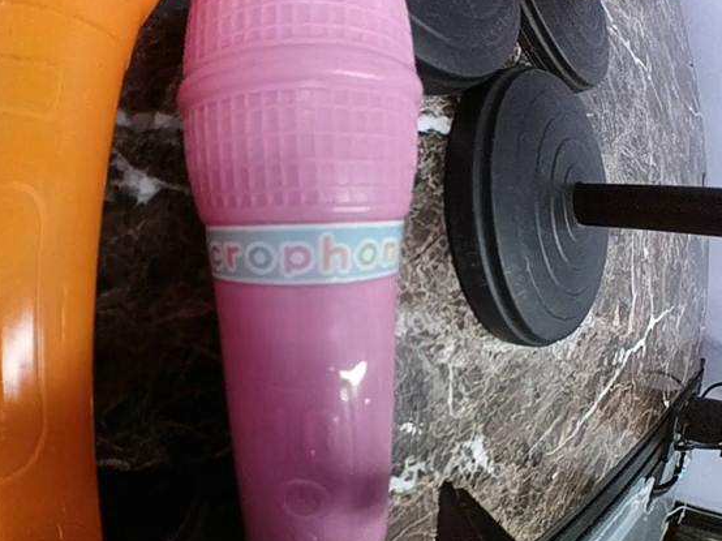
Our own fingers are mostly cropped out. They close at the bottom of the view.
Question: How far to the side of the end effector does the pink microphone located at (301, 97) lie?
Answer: 0.4 cm left

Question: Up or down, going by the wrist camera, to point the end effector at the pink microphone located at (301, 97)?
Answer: Up

